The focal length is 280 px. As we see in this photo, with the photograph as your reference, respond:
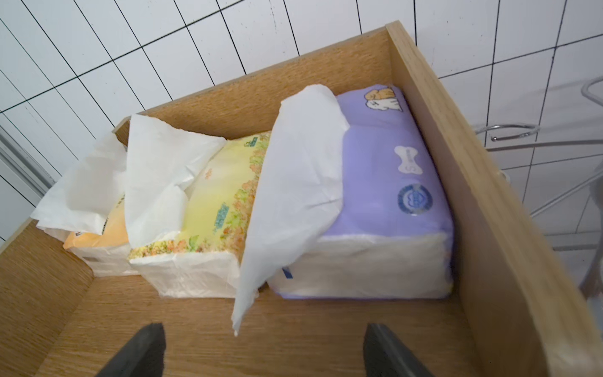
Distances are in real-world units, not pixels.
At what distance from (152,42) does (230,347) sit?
387 millimetres

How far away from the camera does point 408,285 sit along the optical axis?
162 mm

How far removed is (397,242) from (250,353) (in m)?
0.109

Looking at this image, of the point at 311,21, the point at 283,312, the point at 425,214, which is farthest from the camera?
the point at 311,21

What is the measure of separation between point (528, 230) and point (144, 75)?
47.3cm

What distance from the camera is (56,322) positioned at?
0.219 meters

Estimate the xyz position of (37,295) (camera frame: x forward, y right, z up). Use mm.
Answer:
(208, -214, -81)

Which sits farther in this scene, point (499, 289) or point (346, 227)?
point (346, 227)

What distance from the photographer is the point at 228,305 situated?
0.201m

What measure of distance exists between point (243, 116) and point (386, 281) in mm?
231

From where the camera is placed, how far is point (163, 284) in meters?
0.204

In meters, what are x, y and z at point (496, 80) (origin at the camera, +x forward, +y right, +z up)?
(0.380, 0.238, 0.125)

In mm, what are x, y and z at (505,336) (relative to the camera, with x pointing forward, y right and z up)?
(104, 66, -45)

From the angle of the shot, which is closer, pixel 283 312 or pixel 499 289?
pixel 499 289

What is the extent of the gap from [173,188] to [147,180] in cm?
4.1

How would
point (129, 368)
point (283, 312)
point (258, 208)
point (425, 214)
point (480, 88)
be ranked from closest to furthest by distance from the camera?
point (129, 368) < point (425, 214) < point (258, 208) < point (283, 312) < point (480, 88)

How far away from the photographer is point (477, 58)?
14.36 inches

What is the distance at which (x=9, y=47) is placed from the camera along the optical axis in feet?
1.281

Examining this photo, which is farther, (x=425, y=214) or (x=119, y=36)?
(x=119, y=36)

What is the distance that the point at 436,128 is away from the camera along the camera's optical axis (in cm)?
14.2

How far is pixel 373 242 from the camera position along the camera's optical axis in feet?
0.463

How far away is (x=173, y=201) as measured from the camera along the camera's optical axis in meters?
0.193

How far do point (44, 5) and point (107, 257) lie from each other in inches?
14.88
